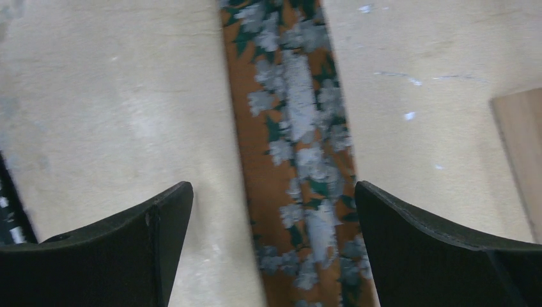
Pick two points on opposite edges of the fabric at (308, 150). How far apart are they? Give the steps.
Real span ≈ 6.4 cm
Opposite edges: (242, 161), (351, 144)
Apparent span = sqrt((351 - 242)^2 + (161 - 144)^2) = 110 px
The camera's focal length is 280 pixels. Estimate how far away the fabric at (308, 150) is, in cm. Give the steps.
Depth = focal length * real span / apparent span = 280 * 6.4 / 110 = 16.3 cm
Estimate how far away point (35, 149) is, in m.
0.15
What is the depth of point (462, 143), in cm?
17.6
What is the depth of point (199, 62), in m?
0.16
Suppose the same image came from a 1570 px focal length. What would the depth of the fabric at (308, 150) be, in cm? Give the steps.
Depth = focal length * real span / apparent span = 1570 * 6.4 / 110 = 91.3 cm
